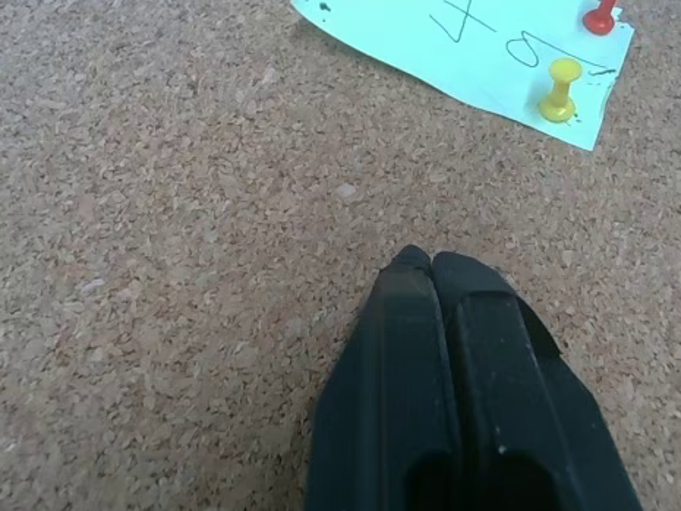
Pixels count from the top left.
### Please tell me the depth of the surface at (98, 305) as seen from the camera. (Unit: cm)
10.1 cm

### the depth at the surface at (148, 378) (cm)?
9.5 cm

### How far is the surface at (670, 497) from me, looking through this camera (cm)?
8.6 cm

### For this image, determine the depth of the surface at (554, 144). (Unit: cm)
11.9 cm

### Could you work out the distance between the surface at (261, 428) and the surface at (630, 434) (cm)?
5.9 cm

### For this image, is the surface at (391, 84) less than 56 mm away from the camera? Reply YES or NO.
NO

